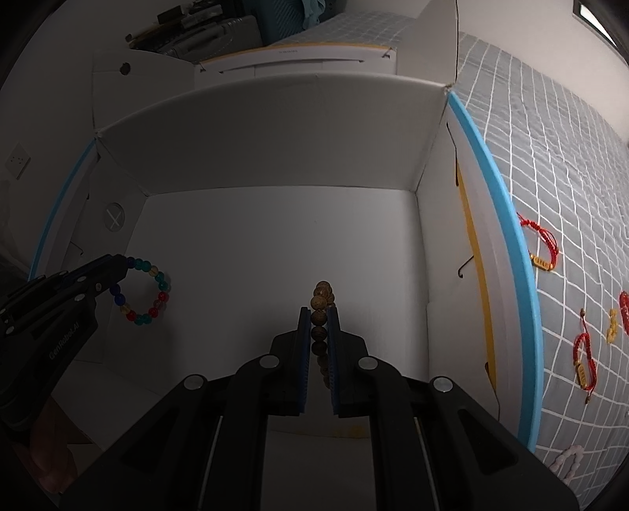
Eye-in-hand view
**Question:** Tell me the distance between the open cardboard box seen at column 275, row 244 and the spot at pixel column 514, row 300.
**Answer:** 18.5 centimeters

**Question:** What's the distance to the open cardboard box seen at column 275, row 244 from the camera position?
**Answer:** 21.3 centimeters

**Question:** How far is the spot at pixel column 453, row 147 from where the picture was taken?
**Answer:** 12.9 centimeters

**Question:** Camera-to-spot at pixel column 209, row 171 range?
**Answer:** 22.1 centimeters

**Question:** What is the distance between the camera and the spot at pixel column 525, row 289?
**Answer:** 6.8 centimeters

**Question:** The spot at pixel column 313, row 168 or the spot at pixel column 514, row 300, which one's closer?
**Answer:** the spot at pixel column 514, row 300

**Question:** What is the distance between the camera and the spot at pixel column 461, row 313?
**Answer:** 12.2 centimeters

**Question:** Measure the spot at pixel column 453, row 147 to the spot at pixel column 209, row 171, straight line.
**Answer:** 22.2 centimeters

